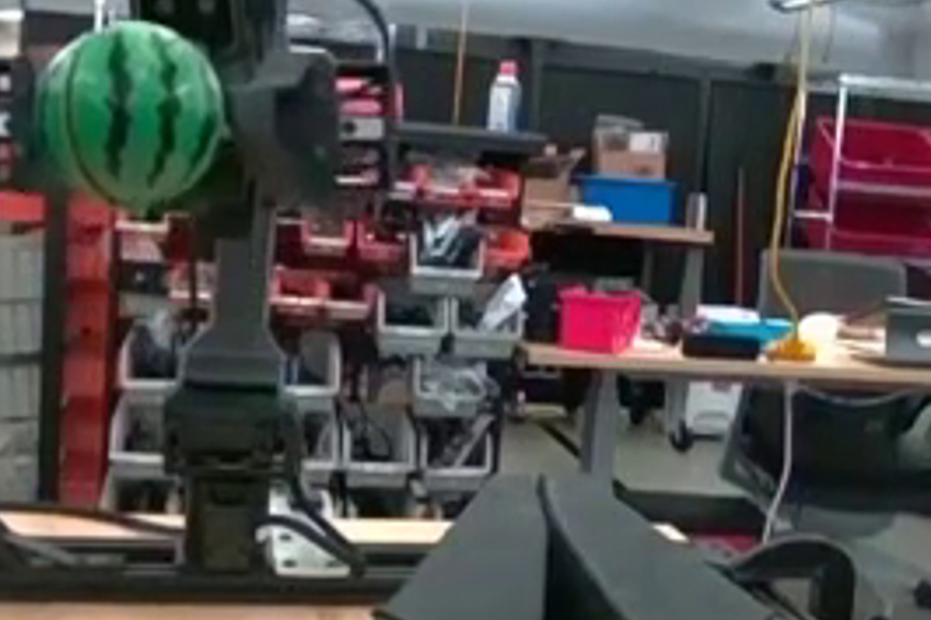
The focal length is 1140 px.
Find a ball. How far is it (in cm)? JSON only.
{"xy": [131, 113], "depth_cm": 36.8}
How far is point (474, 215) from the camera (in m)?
2.48
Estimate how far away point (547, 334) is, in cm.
270.5
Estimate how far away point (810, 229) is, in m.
4.94
